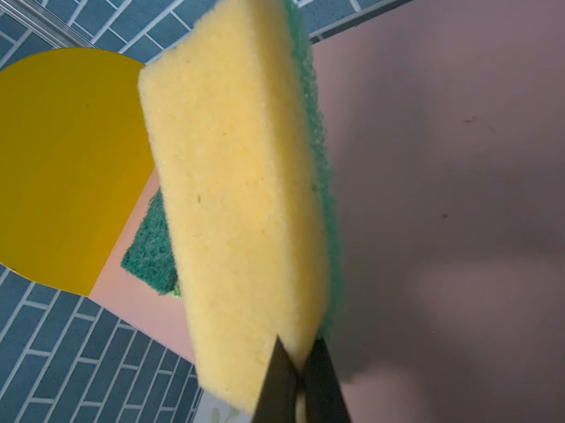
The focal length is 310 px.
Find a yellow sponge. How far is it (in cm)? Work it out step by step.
Position in the image: (222, 90)
Endpoints: (207, 15), (272, 346)
Apparent span = √((272 - 207)² + (346 - 15)²) = 337 px
True span ≈ 8.6 cm
Depth = focal length × true span / apparent span = 310 × 8.6 / 337 = 7.9 cm
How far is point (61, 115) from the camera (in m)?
0.257
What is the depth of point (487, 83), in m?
0.128
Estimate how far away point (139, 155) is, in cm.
30.0
